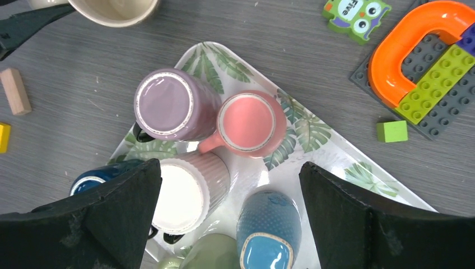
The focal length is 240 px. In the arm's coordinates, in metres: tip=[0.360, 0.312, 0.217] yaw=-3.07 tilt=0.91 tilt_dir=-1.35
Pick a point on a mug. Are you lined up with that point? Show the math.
Mug: at (251, 120)
Where the gripper would land if lowered vertically: (249, 157)
Offset right in the picture ≈ 0.004 m
Offset up in the picture ≈ 0.036 m
Picture right, in the arm's axes = (cos(yaw), sin(yaw)) = (cos(-3.07), sin(-3.07)) = (-0.997, -0.072)
Picture up, in the arm's axes = (-sin(yaw), cos(yaw)) = (0.072, -0.997)
Move = offset right × picture right + offset up × picture up = 0.004 × (-0.997, -0.072) + 0.036 × (0.072, -0.997) = (-0.001, -0.036) m
Goal = tip + move = (0.360, 0.312) + (-0.001, -0.036) = (0.359, 0.276) m
Distance to move = √((-0.001)² + (-0.036)²) = 0.036 m
Lined up (within 0.02 m)? 0.036 ≥ 0.02, so no
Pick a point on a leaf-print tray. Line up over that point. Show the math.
Leaf-print tray: at (313, 144)
Where the gripper would land if lowered vertically: (249, 157)
Offset right in the picture ≈ 0.075 m
Offset up in the picture ≈ 0.012 m
Picture right, in the arm's axes = (cos(yaw), sin(yaw)) = (cos(-3.07), sin(-3.07)) = (-0.997, -0.072)
Picture up, in the arm's axes = (-sin(yaw), cos(yaw)) = (0.072, -0.997)
Move = offset right × picture right + offset up × picture up = 0.075 × (-0.997, -0.072) + 0.012 × (0.072, -0.997) = (-0.074, -0.017) m
Goal = tip + move = (0.360, 0.312) + (-0.074, -0.017) = (0.286, 0.295) m
Distance to move = √((-0.074)² + (-0.017)²) = 0.076 m
Lined up before the move (within 0.02 m)? 0.076 ≥ 0.02, so no
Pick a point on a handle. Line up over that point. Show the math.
Handle: at (137, 129)
Where the gripper would land if lowered vertically: (249, 157)
Offset right in the picture ≈ -0.141 m
Offset up in the picture ≈ 0.031 m
Picture right, in the arm's axes = (cos(yaw), sin(yaw)) = (cos(-3.07), sin(-3.07)) = (-0.997, -0.072)
Picture up, in the arm's axes = (-sin(yaw), cos(yaw)) = (0.072, -0.997)
Move = offset right × picture right + offset up × picture up = -0.141 × (-0.997, -0.072) + 0.031 × (0.072, -0.997) = (0.143, -0.021) m
Goal = tip + move = (0.360, 0.312) + (0.143, -0.021) = (0.503, 0.291) m
Distance to move = √(0.143² + (-0.021)²) = 0.145 m
Lined up before the move (within 0.02 m)? 0.145 ≥ 0.02, so no
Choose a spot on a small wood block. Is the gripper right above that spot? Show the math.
Small wood block: at (23, 107)
Where the gripper would land if lowered vertically: (249, 157)
Offset right in the picture ≈ -0.388 m
Offset up in the picture ≈ 0.073 m
Picture right, in the arm's axes = (cos(yaw), sin(yaw)) = (cos(-3.07), sin(-3.07)) = (-0.997, -0.072)
Picture up, in the arm's axes = (-sin(yaw), cos(yaw)) = (0.072, -0.997)
Move = offset right × picture right + offset up × picture up = -0.388 × (-0.997, -0.072) + 0.073 × (0.072, -0.997) = (0.392, -0.045) m
Goal = tip + move = (0.360, 0.312) + (0.392, -0.045) = (0.752, 0.267) m
Distance to move = √(0.392² + (-0.045)²) = 0.395 m
Lined up (within 0.02 m)? 0.395 ≥ 0.02, so no
